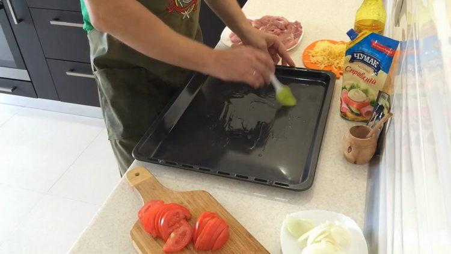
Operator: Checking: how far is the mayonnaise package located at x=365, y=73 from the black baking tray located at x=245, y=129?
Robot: 0.271 m
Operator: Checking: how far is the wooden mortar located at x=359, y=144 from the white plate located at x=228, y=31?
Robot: 0.606 m
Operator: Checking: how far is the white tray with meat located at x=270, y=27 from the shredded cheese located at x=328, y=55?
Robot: 0.208 m
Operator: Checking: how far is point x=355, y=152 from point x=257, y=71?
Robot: 0.264 m
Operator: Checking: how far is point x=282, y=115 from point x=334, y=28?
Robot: 0.415 m
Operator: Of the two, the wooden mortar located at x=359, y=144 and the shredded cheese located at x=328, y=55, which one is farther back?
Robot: the shredded cheese
